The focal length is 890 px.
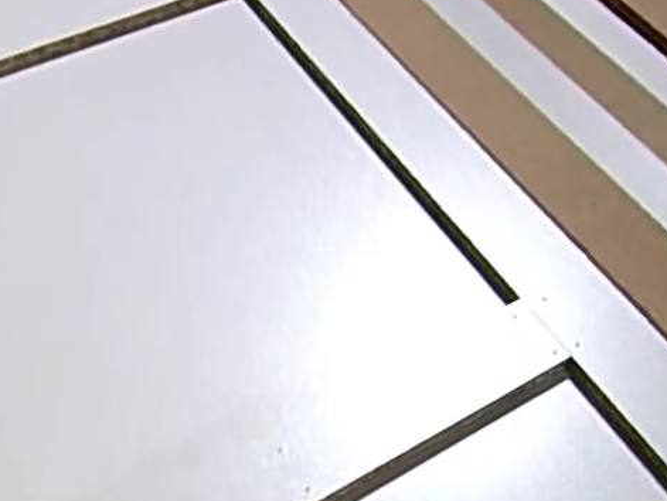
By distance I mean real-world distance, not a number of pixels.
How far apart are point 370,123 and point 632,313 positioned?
0.214 metres

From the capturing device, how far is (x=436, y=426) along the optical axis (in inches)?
17.30

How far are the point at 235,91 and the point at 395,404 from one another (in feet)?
0.946

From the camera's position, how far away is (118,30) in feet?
2.168

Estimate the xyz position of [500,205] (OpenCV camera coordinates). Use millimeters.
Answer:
(103, -27, 542)

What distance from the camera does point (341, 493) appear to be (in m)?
0.425

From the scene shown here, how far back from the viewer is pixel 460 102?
1.979 ft

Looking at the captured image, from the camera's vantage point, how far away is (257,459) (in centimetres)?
43.6

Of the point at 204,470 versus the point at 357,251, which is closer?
the point at 204,470

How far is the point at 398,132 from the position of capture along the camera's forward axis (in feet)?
1.945

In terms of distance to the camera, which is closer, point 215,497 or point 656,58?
point 215,497

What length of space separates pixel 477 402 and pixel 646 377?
90 millimetres

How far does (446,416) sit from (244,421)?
0.343ft

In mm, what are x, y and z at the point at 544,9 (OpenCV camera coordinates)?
(157, -179, 659)

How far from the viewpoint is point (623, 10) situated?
0.673 meters

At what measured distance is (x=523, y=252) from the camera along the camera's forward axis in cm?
51.3

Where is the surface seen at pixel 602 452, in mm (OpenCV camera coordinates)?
(135, 102, 435)

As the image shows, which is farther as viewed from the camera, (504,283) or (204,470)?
(504,283)

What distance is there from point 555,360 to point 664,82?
25.6 cm

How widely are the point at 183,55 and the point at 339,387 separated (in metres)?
0.305

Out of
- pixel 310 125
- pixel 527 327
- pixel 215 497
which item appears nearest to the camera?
pixel 215 497

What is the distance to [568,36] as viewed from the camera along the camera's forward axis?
0.628 meters

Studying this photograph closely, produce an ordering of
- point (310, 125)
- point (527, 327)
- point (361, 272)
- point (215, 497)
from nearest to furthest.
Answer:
point (215, 497) < point (527, 327) < point (361, 272) < point (310, 125)
